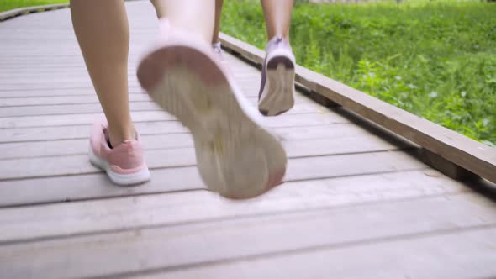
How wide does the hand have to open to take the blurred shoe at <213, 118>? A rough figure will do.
8 cm

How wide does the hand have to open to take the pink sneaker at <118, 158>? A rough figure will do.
9 cm

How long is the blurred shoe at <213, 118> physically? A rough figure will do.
25 cm

